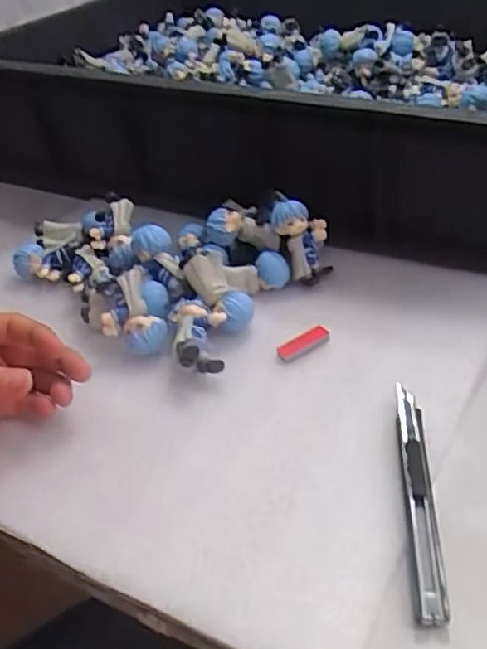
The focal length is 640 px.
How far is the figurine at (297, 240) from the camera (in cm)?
47.3
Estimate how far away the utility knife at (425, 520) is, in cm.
33.1
